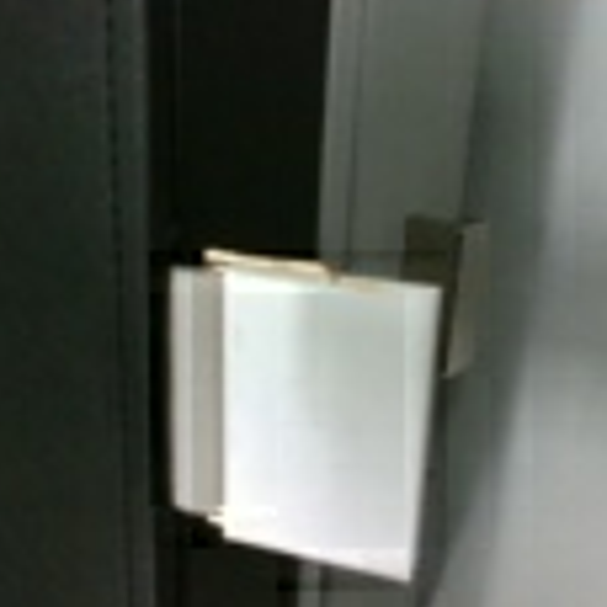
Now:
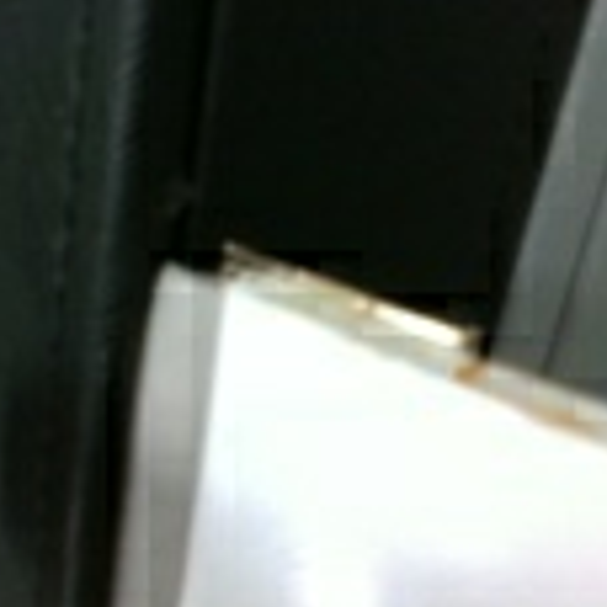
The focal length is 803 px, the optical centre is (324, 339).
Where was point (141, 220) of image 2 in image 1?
[160, 249]
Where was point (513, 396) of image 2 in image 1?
[353, 284]
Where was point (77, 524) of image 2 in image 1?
[148, 407]
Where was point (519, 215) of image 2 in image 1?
[316, 201]
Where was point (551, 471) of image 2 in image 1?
[372, 305]
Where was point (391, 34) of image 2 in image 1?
[245, 133]
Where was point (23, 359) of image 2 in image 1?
[91, 334]
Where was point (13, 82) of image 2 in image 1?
[58, 192]
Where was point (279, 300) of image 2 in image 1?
[250, 270]
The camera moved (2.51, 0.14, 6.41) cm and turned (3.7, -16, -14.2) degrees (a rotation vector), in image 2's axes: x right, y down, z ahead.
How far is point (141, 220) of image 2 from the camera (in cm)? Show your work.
In image 1: (160, 249)
Lens distortion: small
Corrected for the turn = (160, 249) rotated by (-3.7, 16, 14.2) degrees = (405, 293)
Disparity in x = 405 - 141 = 264 px
Pixels from centre = 405 - 324 = 81 px
Depth = (focal length * move right - pixels from centre * move ahead) / disparity = (803 * 2.51 - 81 * 6.41) / 264 = (2015.53 - 519.21) / 264 = 1496.32 / 264 = 5.7 cm
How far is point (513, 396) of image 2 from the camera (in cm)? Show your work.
In image 1: (353, 284)
Lens distortion: small
Corrected for the turn = (353, 284) rotated by (-3.7, 16, 14.2) degrees = (590, 372)
Disparity in x = 590 - 513 = 77 px
Pixels from centre = 590 - 324 = 266 px
Depth = (focal length * move right - pixels from centre * move ahead) / disparity = (803 * 2.51 - 266 * 6.41) / 77 = (2015.53 - 1705.06) / 77 = 310.47 / 77 = 4.0 cm
